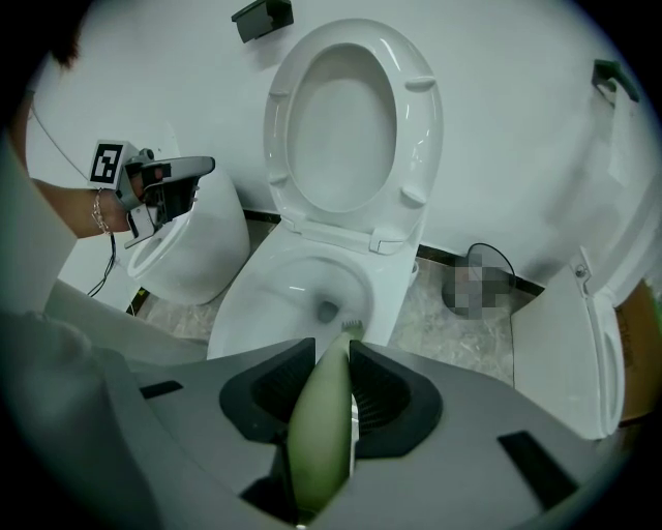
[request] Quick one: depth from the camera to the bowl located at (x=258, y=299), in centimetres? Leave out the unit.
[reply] 35.4
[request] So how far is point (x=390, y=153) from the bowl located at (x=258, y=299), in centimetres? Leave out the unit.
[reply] 41.7
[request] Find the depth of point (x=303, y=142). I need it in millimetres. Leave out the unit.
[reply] 276
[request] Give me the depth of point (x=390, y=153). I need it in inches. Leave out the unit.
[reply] 9.2
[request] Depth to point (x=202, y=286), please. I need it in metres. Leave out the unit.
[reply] 0.622
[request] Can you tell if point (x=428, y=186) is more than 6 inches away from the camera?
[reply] yes
